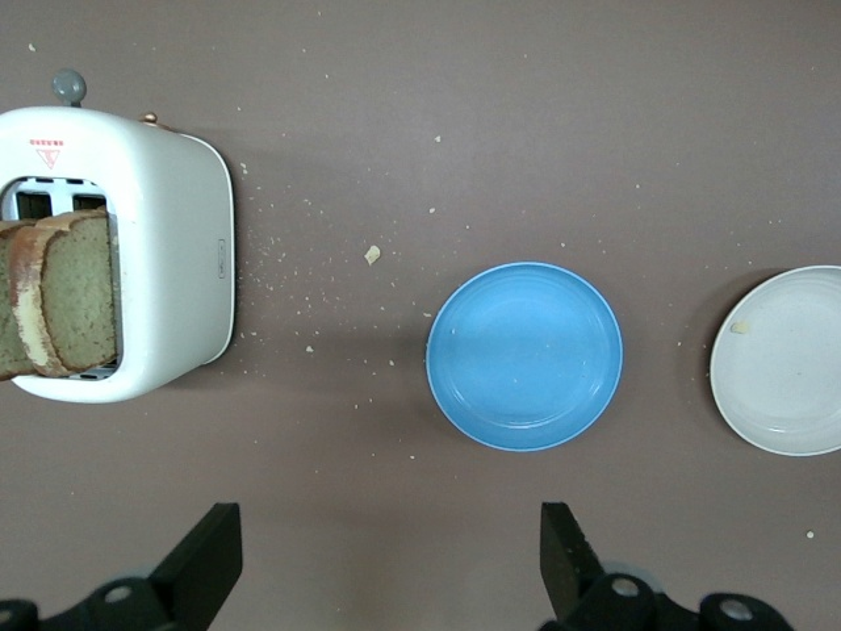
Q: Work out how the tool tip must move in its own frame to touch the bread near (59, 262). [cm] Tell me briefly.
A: Looks like 22.2cm to the left, 8.6cm up and 16.5cm forward.
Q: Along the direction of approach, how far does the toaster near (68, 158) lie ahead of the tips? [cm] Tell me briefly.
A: Around 20.9cm to go.
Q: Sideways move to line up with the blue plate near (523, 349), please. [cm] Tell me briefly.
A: Around 11.3cm to the right.
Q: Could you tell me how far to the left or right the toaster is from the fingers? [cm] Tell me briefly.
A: Around 24.3cm to the left.
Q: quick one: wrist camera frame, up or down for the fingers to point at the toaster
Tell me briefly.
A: Up in the wrist-cam view.
